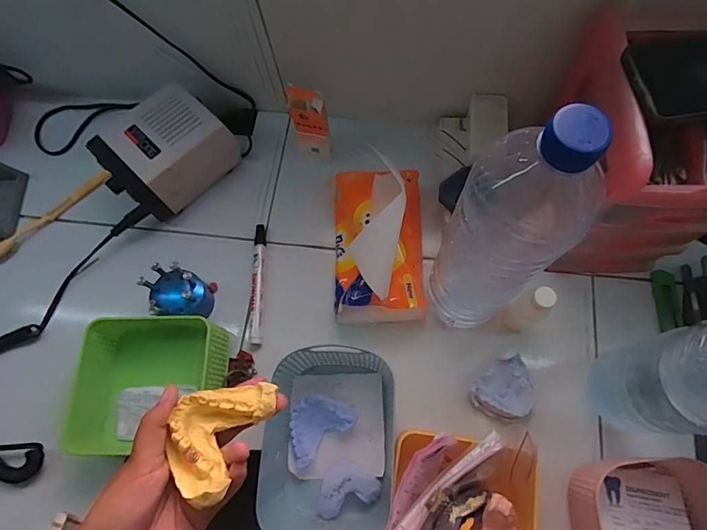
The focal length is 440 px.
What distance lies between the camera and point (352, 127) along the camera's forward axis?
23.53 inches

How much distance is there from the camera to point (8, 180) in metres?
0.581

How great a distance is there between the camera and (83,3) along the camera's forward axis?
63.7 cm

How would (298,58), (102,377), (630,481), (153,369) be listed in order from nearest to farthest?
(630,481) → (102,377) → (153,369) → (298,58)

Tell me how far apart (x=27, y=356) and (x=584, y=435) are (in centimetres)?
63.1

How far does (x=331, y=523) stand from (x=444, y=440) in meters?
0.150

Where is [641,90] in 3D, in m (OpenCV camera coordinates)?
(0.224, -0.135, 0.329)

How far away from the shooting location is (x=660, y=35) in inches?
14.70

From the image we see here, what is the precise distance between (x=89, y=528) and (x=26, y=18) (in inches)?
25.09

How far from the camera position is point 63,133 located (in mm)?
606

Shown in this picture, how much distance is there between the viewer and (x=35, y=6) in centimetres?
59.2

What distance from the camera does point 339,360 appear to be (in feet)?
1.583

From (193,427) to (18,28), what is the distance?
607 millimetres

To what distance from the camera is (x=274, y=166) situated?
58.1 cm

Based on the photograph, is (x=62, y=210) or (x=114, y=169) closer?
(x=114, y=169)

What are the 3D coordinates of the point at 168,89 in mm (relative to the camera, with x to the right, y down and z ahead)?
(-213, -204, 519)

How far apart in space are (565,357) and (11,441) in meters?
0.610

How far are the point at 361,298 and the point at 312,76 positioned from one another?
0.399 m

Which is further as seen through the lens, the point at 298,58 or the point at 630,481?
the point at 298,58

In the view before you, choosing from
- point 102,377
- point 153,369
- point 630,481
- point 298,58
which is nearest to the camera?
point 630,481

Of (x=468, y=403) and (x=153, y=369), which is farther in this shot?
(x=153, y=369)

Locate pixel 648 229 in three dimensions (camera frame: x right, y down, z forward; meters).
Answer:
(0.283, -0.034, 0.405)

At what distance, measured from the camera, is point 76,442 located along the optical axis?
43.4cm
